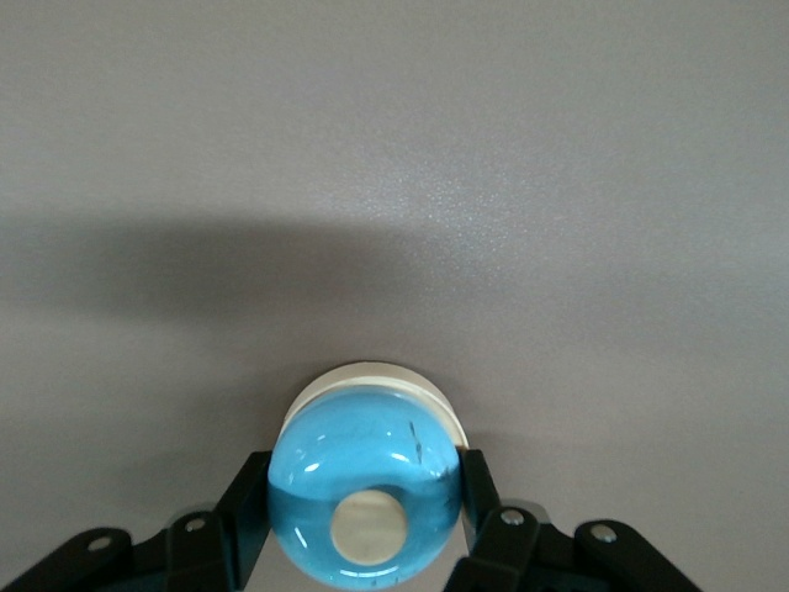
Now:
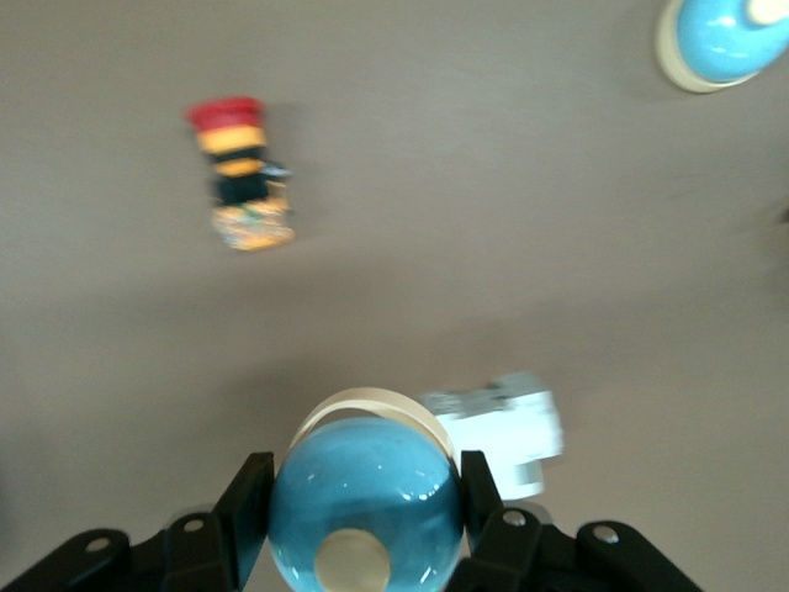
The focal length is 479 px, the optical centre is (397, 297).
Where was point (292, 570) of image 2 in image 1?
moved
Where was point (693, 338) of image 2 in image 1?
out of view
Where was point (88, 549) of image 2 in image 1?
on the gripper
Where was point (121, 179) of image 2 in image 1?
out of view
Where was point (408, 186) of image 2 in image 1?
out of view
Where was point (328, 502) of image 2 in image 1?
moved
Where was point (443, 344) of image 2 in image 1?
out of view
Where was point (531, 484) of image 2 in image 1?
out of view
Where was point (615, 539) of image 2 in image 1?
on the gripper
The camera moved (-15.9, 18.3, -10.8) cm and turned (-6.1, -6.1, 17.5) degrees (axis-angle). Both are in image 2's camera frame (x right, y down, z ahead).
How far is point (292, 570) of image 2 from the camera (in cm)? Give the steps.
Match in image 1: it moved, so can't triangulate
Depth ≈ 12.8 cm
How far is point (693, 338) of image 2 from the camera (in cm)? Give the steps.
Match in image 1: out of view, so can't triangulate
Depth ≈ 31.1 cm
